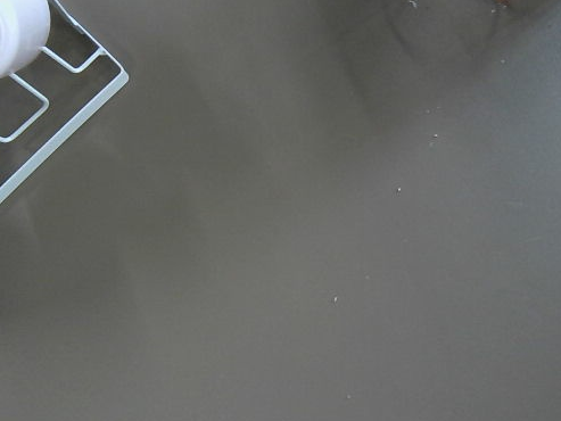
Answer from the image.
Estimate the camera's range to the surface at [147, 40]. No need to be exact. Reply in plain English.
Approximately 40 centimeters.
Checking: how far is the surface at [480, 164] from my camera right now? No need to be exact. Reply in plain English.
38 centimeters or so.
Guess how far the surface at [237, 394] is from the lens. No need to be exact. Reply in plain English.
Approximately 36 centimeters.
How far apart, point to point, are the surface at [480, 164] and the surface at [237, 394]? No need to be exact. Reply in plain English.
Looks like 23 centimeters.
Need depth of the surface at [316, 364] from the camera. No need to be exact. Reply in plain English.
36 centimeters.
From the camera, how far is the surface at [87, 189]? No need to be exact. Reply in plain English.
38 centimeters from the camera.
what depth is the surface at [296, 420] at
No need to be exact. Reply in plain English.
Depth: 35 centimeters.
